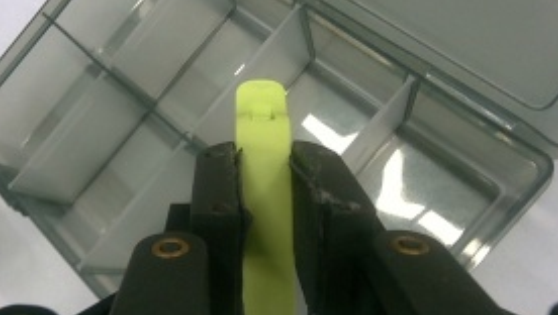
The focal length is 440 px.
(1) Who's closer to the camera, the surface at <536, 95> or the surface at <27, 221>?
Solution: surface at <536, 95>
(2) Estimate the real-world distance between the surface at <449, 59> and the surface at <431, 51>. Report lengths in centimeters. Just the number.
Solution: 0.8
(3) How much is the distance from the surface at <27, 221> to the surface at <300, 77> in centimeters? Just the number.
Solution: 15.3
